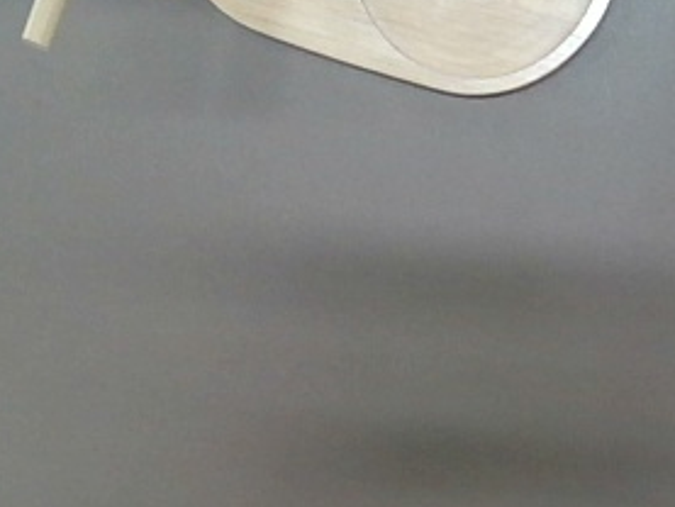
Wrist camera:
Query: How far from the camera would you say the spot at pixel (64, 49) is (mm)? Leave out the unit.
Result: 514
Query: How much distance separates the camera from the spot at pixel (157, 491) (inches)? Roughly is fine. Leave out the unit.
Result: 21
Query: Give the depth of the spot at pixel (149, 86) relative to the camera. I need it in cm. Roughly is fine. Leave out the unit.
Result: 51
